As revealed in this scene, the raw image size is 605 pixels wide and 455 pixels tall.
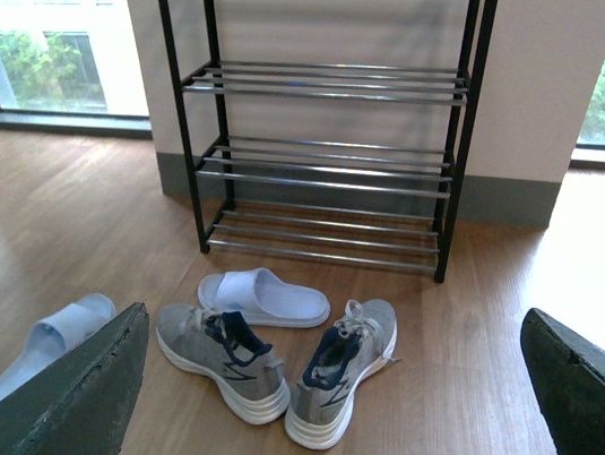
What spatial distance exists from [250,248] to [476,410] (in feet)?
1.778

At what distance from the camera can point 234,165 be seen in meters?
1.093

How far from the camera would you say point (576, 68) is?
0.825 m

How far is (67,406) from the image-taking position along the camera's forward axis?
0.069 m

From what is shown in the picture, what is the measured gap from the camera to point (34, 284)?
90.1 centimetres

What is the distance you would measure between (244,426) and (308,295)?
252 millimetres

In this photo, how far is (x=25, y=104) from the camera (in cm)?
171.7

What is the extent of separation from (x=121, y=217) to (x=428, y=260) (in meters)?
0.731

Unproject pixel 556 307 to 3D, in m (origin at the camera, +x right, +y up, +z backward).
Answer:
(0.473, -0.148, -0.838)

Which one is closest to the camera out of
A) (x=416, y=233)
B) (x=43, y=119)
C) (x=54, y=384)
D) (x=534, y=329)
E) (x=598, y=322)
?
(x=54, y=384)

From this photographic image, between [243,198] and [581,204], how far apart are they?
2.855ft

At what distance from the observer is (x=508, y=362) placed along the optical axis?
734mm

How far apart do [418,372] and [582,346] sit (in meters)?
0.685

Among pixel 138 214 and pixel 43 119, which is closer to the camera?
pixel 138 214

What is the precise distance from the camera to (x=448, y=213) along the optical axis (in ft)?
2.582

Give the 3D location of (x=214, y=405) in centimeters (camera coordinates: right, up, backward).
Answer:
(-13.4, -27.0, -68.5)

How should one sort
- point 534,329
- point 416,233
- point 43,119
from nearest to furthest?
point 534,329 → point 416,233 → point 43,119

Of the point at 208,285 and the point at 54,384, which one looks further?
the point at 208,285

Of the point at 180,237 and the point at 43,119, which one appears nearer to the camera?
the point at 180,237

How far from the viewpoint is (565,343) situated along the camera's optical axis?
0.281 feet

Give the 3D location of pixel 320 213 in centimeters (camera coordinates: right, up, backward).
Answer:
(4.4, 3.5, -111.2)

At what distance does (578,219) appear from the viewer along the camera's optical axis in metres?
1.101

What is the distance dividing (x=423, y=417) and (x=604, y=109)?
1140 millimetres
